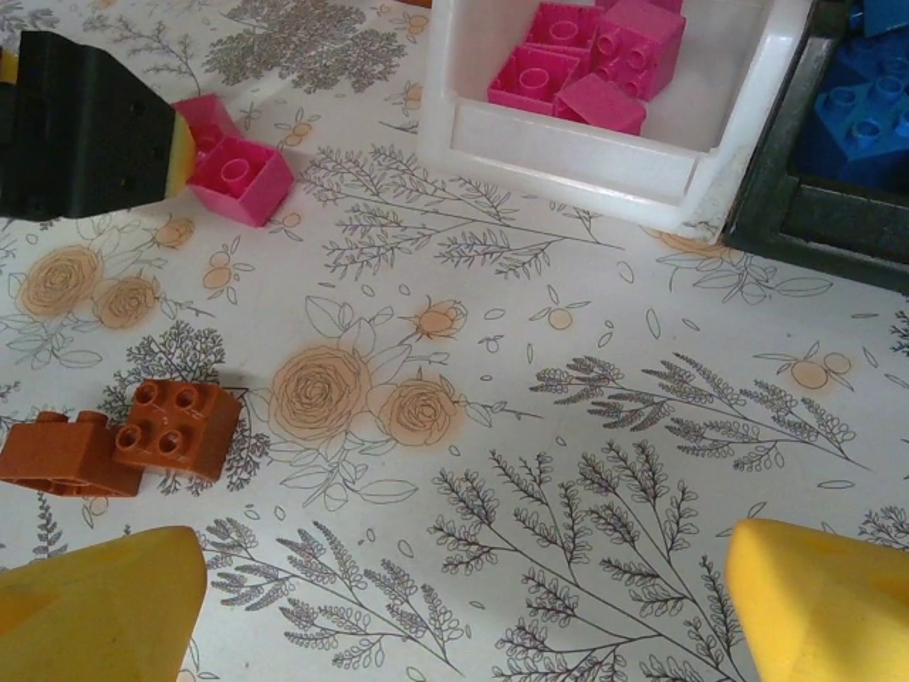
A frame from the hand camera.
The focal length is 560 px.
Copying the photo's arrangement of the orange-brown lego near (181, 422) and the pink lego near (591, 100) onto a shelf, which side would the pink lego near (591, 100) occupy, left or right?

right

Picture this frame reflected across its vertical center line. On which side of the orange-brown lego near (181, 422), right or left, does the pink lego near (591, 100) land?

left

